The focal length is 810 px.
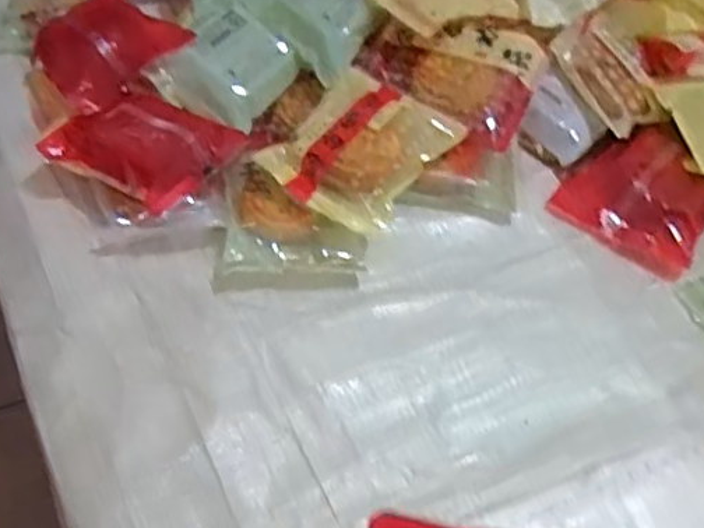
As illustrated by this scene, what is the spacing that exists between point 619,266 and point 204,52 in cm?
36.6

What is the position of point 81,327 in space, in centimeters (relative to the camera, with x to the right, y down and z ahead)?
(-19.9, 4.6, 57.1)

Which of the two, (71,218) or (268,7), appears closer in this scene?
(71,218)

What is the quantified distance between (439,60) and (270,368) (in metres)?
0.282

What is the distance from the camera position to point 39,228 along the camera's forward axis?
0.615 m

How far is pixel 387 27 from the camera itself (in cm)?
69.6

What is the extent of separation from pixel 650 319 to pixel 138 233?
15.13 inches

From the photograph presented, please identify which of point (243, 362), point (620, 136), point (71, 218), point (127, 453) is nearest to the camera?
point (127, 453)

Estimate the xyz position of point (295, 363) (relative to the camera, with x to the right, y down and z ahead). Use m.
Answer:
(-0.041, 0.071, 0.571)

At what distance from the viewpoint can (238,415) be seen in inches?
21.30

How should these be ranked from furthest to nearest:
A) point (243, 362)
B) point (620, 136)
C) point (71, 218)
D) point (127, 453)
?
point (620, 136) → point (71, 218) → point (243, 362) → point (127, 453)

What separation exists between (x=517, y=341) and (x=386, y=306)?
0.096 m

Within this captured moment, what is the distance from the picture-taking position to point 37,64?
0.721m

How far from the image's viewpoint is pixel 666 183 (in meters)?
0.669

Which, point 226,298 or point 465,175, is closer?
point 226,298

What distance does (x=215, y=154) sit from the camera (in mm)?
627

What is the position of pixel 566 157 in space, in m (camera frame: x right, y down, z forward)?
(0.172, -0.086, 0.699)

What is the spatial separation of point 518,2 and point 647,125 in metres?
0.143

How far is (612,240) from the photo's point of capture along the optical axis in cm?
65.1

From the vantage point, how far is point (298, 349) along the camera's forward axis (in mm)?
578

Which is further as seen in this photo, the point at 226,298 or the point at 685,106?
the point at 685,106

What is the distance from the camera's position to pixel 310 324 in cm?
59.2

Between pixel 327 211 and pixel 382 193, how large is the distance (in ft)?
0.140
